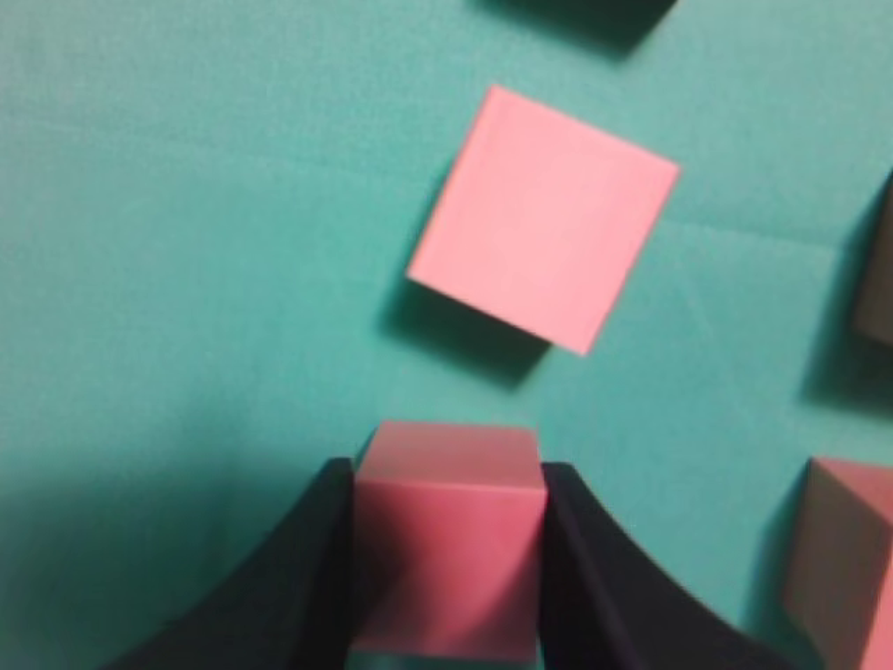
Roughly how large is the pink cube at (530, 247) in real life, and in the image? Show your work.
True size ≈ 3.1 cm
Opposite edges: (499, 317), (586, 125)
Apparent size = √((586 - 499)² + (317 - 125)²) = 211 px
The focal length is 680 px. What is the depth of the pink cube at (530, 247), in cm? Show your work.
Depth = focal length · true size / apparent size = 680 · 3.1 / 211 = 10.0 cm
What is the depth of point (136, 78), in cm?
13.1
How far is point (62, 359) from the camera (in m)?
0.139
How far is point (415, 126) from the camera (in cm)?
12.8
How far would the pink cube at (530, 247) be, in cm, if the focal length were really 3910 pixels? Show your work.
Depth = focal length · true size / apparent size = 3910 · 3.1 / 211 = 57.4 cm
